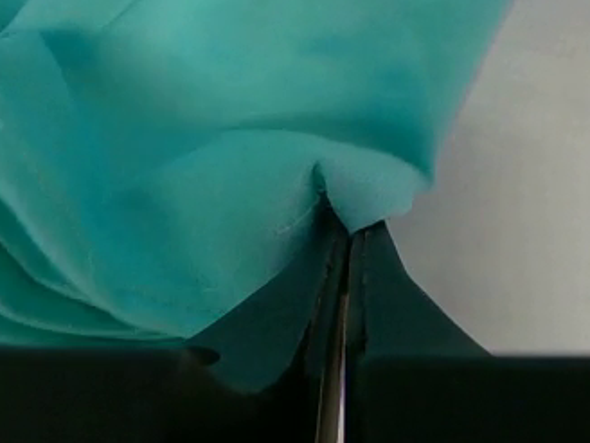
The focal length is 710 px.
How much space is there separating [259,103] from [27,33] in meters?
0.067

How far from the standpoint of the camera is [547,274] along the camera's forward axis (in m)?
0.224

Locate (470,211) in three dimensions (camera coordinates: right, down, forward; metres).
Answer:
(0.056, -0.003, 0.219)

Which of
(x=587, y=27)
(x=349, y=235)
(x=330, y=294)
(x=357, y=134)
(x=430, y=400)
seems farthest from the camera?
(x=357, y=134)

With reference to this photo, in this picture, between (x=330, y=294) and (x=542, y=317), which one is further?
(x=542, y=317)

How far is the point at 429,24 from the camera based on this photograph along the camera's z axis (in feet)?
0.632

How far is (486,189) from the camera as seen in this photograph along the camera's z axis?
0.703 ft

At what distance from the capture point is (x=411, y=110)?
0.205 metres

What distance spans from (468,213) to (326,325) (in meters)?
0.138

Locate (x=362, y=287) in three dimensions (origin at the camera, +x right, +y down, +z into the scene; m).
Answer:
(0.010, 0.009, 0.101)

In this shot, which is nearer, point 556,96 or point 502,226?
point 556,96

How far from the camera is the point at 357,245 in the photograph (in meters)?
0.122

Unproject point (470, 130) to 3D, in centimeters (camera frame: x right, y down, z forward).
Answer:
(5.3, -2.7, 20.6)

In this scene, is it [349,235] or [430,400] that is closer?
[430,400]

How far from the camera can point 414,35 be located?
195 mm

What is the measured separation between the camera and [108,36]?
20.1 cm

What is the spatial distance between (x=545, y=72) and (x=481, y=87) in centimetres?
1.9

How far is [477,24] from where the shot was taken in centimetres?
19.0

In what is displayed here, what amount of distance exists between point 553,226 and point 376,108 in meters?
0.068

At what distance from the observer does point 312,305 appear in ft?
0.315

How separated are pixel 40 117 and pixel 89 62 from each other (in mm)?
23

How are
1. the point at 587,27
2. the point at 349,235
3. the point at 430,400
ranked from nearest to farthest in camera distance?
1. the point at 430,400
2. the point at 349,235
3. the point at 587,27

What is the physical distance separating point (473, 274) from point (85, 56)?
0.448 feet
